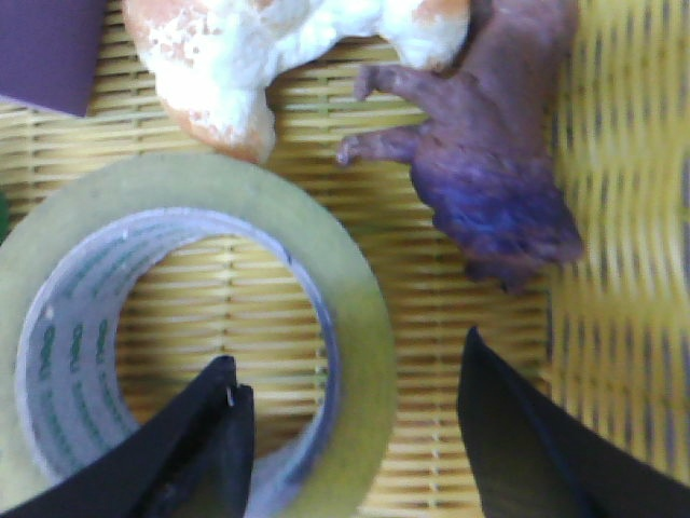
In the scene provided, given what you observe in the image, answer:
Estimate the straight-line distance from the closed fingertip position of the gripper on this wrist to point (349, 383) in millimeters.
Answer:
16

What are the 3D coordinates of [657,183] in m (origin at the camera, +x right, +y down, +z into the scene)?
(0.082, -0.016, 0.139)

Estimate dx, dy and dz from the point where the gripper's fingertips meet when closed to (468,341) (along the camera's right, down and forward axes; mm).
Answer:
(27, -9, 10)

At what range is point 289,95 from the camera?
183mm

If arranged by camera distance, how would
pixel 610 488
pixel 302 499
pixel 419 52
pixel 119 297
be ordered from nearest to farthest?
1. pixel 610 488
2. pixel 302 499
3. pixel 419 52
4. pixel 119 297

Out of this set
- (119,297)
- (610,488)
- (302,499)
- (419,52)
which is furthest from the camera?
(119,297)

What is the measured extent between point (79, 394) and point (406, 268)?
0.107 metres

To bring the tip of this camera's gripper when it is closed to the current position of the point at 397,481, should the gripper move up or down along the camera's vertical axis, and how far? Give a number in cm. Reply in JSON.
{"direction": "down", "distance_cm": 4.6}

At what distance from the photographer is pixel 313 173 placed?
0.604 ft

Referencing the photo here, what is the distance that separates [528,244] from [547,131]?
0.133 ft

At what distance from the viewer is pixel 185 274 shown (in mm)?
186

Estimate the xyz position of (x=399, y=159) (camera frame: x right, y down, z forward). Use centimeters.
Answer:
(1.8, -2.8, 17.0)

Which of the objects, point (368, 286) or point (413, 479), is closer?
point (368, 286)

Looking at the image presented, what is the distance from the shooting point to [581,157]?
16.1 centimetres

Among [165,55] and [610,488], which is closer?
[610,488]

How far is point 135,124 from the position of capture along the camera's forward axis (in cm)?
18.8

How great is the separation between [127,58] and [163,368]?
109mm

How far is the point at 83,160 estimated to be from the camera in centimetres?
18.9

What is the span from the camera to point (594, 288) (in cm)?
15.9

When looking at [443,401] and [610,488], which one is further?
[443,401]

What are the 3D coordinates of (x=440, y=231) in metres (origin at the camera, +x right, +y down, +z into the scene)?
(0.030, -0.005, 0.163)

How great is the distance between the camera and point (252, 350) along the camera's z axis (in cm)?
18.3

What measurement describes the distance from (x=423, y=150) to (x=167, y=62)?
0.075m

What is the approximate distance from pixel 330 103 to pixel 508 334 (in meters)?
0.099

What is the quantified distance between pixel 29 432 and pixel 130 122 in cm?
10.6

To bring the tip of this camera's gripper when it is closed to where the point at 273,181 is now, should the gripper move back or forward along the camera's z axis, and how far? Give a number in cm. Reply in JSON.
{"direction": "forward", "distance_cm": 2.0}

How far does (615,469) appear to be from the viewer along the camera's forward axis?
6.9cm
